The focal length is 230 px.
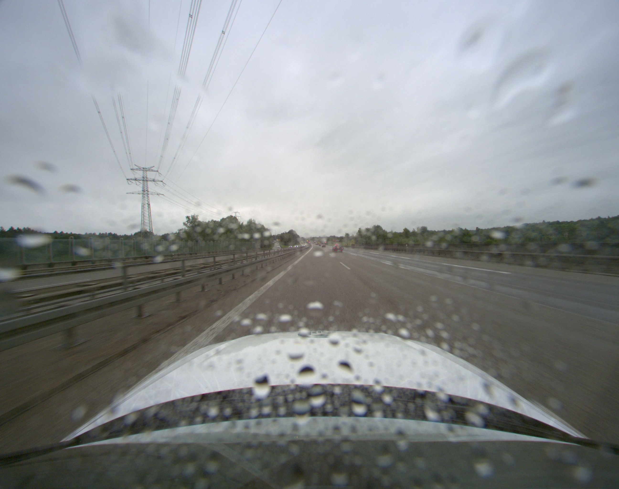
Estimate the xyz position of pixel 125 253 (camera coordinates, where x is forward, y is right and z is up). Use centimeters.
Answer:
(3050, -2483, -133)

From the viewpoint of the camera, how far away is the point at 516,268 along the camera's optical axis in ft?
45.6

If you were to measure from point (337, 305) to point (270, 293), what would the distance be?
2.54 metres

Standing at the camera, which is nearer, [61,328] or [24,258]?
[61,328]

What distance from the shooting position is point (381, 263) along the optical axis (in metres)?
19.0

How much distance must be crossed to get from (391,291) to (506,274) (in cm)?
751

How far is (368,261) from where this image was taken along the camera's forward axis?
71.1 ft

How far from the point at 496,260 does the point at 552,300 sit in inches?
605

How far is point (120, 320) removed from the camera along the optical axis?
4632mm

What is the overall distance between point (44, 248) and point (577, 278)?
37.9m

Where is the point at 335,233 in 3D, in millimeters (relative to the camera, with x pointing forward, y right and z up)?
(43860, 4085, 1873)

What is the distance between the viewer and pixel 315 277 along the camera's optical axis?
11.1m

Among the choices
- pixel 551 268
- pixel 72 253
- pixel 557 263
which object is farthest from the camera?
pixel 72 253

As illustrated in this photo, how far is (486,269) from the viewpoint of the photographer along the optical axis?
44.5ft

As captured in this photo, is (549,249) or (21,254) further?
(21,254)

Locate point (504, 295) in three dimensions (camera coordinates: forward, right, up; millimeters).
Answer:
(6860, 5640, -1520)

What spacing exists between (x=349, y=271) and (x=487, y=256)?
1564cm

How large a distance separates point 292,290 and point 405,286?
407cm

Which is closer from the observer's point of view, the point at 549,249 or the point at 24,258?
the point at 549,249

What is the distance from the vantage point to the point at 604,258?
456 inches

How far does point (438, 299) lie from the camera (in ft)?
21.0

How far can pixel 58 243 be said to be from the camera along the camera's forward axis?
74.4 ft

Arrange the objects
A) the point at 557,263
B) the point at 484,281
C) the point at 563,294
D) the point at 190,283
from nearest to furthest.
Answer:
the point at 190,283 < the point at 563,294 < the point at 484,281 < the point at 557,263
